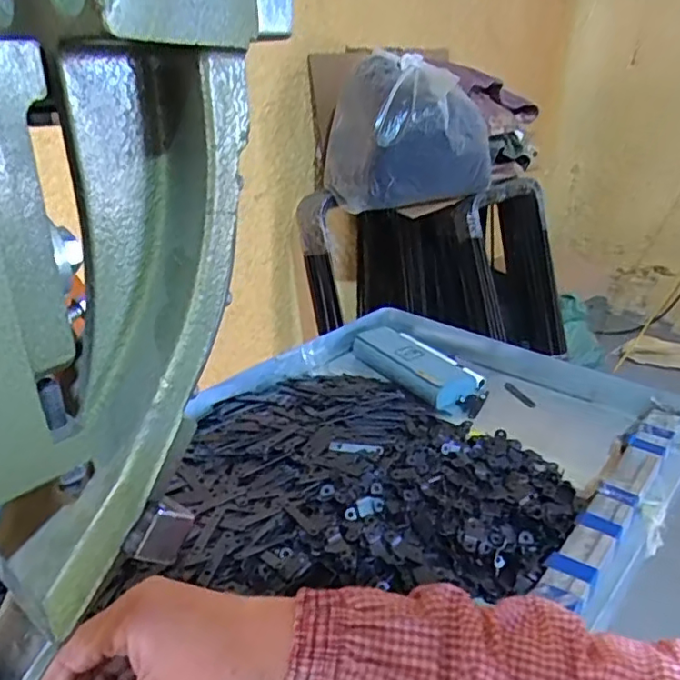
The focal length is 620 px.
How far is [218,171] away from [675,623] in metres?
1.691

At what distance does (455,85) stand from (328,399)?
3.119 ft

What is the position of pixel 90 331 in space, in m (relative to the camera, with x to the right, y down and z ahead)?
(-0.094, -0.003, 0.234)

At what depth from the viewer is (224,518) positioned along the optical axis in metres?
0.487

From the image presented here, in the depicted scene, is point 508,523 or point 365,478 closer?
point 508,523

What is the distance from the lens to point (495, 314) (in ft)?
6.236

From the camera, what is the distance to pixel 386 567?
444mm

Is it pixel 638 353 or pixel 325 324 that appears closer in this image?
pixel 325 324

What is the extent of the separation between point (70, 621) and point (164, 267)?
0.450 ft

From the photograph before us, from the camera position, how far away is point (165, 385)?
0.227 m

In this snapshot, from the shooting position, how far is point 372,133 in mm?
1339

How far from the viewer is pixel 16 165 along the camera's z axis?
172 mm

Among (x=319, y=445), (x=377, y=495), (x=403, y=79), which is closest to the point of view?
(x=377, y=495)

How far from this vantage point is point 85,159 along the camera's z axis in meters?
0.213

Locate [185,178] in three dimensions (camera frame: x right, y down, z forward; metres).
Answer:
(-0.057, -0.059, 0.228)

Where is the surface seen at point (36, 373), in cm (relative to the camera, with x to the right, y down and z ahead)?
(-9.4, 1.0, 19.2)

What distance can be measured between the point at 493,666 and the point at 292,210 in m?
1.377

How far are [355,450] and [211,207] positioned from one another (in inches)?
15.23

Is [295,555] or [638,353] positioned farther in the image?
[638,353]

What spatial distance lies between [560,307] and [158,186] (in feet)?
5.858

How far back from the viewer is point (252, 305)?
66.65 inches

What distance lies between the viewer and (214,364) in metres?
1.654

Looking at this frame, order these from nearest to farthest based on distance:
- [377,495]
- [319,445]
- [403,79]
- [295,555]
[295,555]
[377,495]
[319,445]
[403,79]
